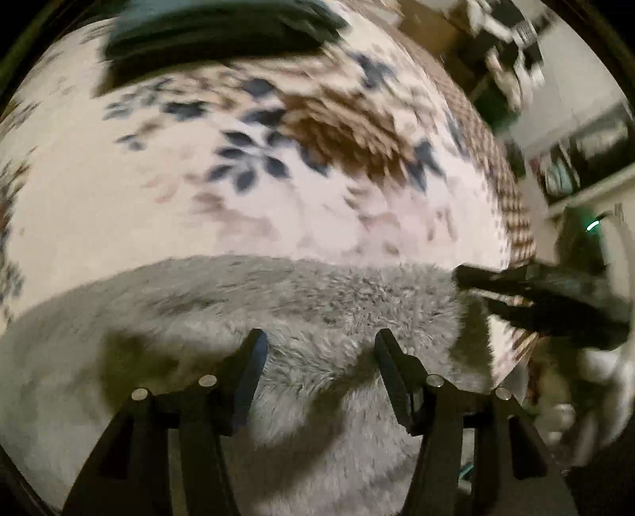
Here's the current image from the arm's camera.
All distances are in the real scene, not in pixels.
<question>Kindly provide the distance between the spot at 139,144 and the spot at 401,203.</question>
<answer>15 cm.</answer>
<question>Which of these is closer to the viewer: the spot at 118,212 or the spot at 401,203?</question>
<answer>The spot at 118,212.</answer>
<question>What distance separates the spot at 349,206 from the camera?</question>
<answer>13 cm.</answer>
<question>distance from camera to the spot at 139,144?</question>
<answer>9 cm.</answer>
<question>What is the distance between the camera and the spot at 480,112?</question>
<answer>121 cm.</answer>
